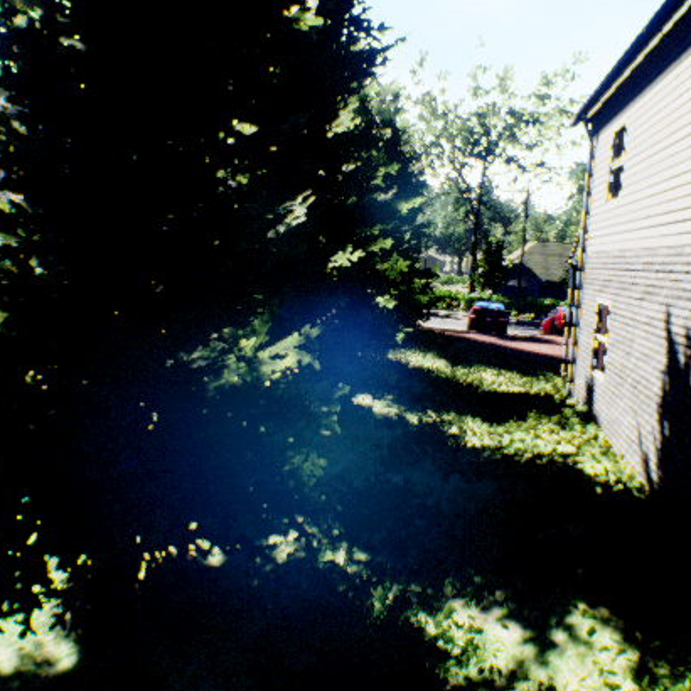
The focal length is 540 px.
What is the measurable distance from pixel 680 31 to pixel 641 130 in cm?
178

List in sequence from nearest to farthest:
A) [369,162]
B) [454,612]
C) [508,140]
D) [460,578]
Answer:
[454,612]
[460,578]
[369,162]
[508,140]

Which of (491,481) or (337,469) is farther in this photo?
(337,469)

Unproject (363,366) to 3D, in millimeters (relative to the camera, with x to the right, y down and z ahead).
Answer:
(394, 372, 11067)

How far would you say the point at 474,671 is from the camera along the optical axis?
16.8 ft

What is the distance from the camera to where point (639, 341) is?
8.30m

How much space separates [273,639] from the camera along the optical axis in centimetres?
613

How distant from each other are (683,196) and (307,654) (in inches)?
278

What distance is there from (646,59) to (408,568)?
28.6ft

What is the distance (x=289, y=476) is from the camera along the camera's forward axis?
24.7 ft

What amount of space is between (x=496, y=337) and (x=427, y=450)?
477 inches

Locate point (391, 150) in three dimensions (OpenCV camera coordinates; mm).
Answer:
(1951, -8093, 21367)

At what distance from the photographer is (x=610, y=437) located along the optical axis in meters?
9.60

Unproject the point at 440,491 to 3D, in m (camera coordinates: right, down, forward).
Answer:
(1.53, 2.23, 8.77)

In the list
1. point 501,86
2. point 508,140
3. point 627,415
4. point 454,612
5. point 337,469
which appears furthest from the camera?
point 508,140

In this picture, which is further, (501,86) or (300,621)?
(501,86)

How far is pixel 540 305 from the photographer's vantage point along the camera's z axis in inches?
1879

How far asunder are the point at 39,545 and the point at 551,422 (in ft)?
27.8

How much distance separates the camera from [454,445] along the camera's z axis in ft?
34.3

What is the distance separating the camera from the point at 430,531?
7657 millimetres

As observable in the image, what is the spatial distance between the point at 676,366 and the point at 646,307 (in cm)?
149

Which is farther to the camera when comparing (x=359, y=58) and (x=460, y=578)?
(x=359, y=58)

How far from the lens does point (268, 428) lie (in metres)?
5.60
